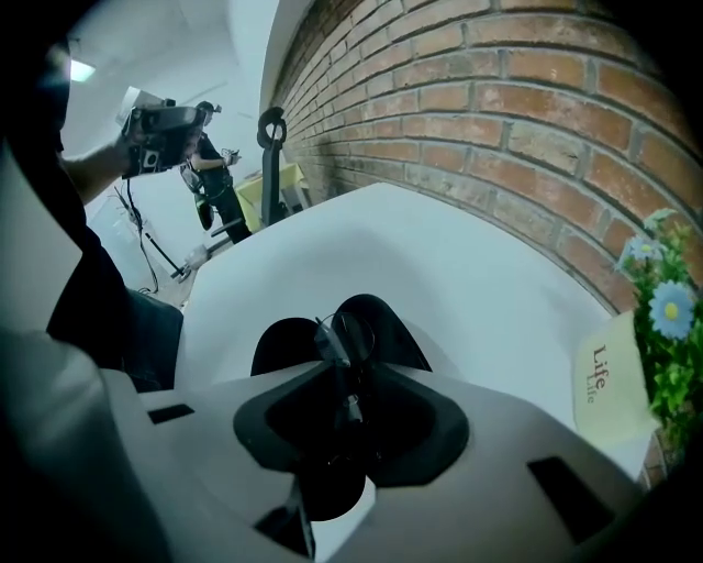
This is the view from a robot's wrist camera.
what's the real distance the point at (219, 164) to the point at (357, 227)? The estimated distance from the point at (357, 227) to the point at (219, 164) is 189.3 cm.
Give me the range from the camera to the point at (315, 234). As far as I can tell, the point at (315, 234) is 33.1 cm from the camera.
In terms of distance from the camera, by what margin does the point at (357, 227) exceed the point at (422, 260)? From the camera, the point at (357, 227) is more distant than the point at (422, 260) by 9.1 cm.
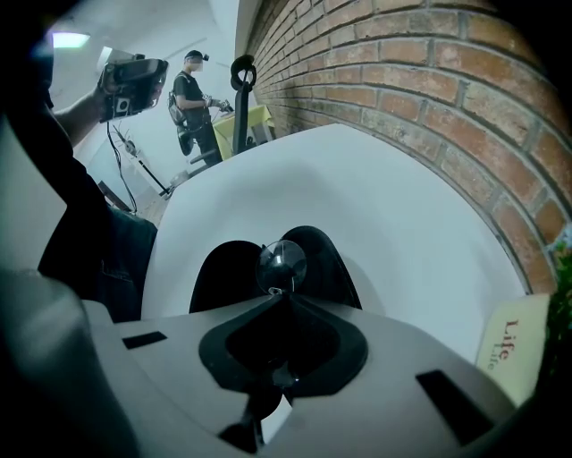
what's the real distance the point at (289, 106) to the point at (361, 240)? The estimated distance from the point at (361, 240) to the point at (289, 106) is 99.2 cm.
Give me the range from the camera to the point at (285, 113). As far as I can tell, the point at (285, 113) is 81.0 cm from the camera.
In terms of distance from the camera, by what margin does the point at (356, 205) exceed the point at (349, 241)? From the camera, the point at (356, 205) is more distant than the point at (349, 241) by 2.7 cm.
